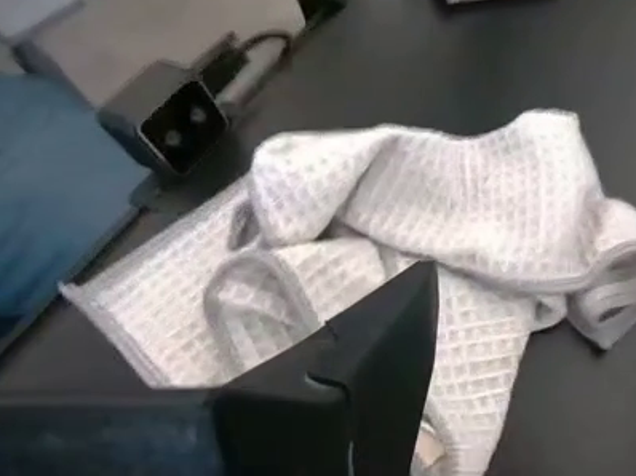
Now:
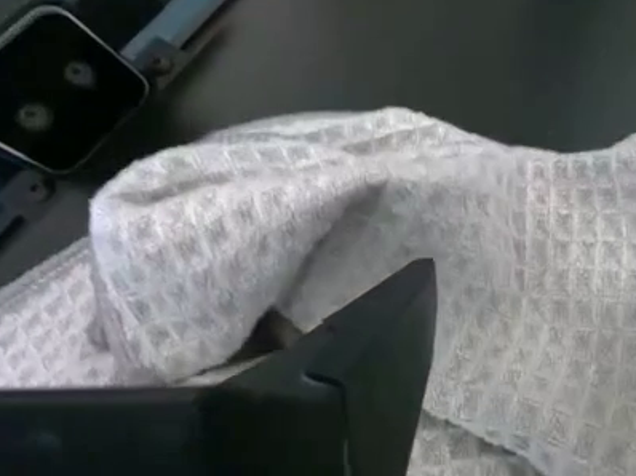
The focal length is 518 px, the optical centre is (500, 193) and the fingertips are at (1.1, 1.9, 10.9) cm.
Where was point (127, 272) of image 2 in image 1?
[275, 186]
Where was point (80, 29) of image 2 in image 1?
[204, 90]
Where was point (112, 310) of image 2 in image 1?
[262, 210]
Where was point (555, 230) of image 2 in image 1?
[481, 172]
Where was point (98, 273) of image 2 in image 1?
[255, 190]
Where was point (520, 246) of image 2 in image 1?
[463, 180]
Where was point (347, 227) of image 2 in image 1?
[375, 171]
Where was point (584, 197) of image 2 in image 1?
[494, 154]
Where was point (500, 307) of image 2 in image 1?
[458, 211]
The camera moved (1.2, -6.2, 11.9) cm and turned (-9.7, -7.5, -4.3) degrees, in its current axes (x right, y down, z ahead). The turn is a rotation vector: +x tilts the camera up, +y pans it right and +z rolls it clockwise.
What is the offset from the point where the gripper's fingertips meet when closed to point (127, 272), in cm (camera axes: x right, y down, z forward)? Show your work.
In image 1: (275, 186)
Lens distortion: small
Without the rotation = (275, 186) rotated by (9.7, 7.5, 4.3) degrees = (353, 86)
Shift in x = 353 - 127 = 226 px
Pixels from centre = 353 - 500 = -147 px
Depth = (focal length * move right - pixels from centre * move ahead) / shift = (518 * 1.2 - (-147) * 11.9) / 226 = (621.6 - (-1749.3)) / 226 = 2370.9 / 226 = 10.5 cm
Right of the camera = (x - centre x) * depth / focal length = (127 - 500) * 10.5 / 518 = -7.6 cm
Down from the camera = (y - centre y) * depth / focal length = (272 - 193) * 10.5 / 518 = 1.6 cm
From the fingertips = (right, down, depth) - fingertips = (-7.6, 1.6, 10.5) - (1.1, 1.9, 10.9) = (-8.7, -0.3, -0.4) cm
Between the fingers? no
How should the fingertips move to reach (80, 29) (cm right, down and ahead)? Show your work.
In image 1: (204, 90)
Lens distortion: small
Without the rotation = (204, 90) rotated by (9.7, 7.5, 4.3) degrees = (287, -15)
Shift in x = 287 - 80 = 207 px
Pixels from centre = 287 - 500 = -213 px
Depth = (focal length * move right - pixels from centre * move ahead) / shift = (518 * 1.2 - (-213) * 11.9) / 207 = (621.6 - (-2534.7)) / 207 = 3156.3 / 207 = 15.2 cm
Right of the camera ~ -12.5 cm
Down from the camera ~ -4.9 cm
From the fingertips = (right, down, depth) - fingertips = (-12.5, -4.9, 15.2) - (1.1, 1.9, 10.9) = (-13.6, -6.8, 4.3) cm
Between the fingers? no
